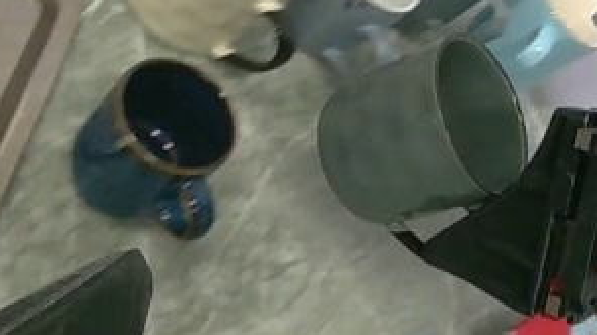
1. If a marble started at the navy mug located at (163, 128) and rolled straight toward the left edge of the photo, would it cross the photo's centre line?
No.
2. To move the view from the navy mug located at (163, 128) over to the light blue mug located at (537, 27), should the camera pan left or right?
Right.
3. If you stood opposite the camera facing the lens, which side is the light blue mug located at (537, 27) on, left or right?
Left.
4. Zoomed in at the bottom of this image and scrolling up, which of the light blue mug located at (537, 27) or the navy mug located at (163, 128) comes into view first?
The navy mug.
